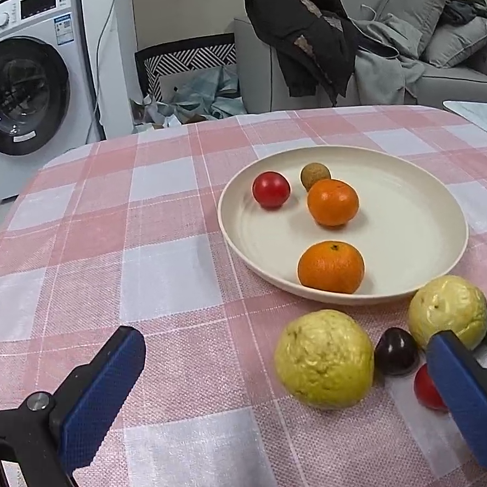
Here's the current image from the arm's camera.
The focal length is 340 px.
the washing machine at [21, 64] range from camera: 0.93 metres
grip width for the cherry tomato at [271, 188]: 0.03 metres
